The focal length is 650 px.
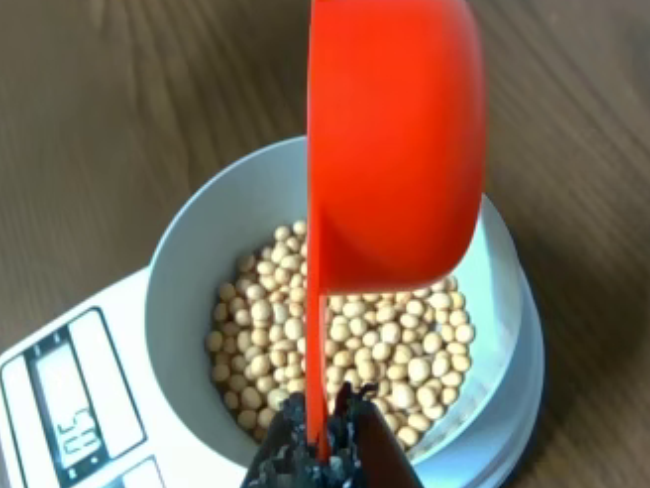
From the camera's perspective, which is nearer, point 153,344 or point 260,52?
point 153,344

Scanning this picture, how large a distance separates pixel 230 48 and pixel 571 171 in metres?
0.21

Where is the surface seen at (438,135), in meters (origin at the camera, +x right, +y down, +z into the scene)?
(0.018, -0.018, 0.105)

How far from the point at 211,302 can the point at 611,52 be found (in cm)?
25.0

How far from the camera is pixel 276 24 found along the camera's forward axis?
38.9cm

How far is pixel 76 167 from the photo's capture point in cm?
35.9

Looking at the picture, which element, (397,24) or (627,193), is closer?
(397,24)

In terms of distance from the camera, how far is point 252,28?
0.39 meters

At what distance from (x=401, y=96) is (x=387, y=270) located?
0.03 meters

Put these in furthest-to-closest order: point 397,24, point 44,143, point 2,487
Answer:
point 44,143 → point 2,487 → point 397,24

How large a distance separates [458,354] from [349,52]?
0.14 m

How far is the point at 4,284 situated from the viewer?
328mm

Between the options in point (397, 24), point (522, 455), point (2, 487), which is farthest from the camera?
point (2, 487)

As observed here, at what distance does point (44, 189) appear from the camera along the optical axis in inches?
13.99

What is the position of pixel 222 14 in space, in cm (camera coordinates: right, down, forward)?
(-6.5, -14.5, 40.2)

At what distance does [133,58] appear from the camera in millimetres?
395

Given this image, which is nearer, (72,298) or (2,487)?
(2,487)

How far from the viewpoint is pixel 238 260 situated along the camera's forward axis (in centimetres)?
24.8

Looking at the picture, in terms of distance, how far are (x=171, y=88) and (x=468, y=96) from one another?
0.30m

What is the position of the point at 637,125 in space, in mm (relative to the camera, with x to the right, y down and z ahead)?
(152, -58, 315)

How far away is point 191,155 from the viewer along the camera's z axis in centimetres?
35.0

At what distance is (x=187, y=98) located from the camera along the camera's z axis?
371mm

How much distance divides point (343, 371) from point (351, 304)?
0.03 metres
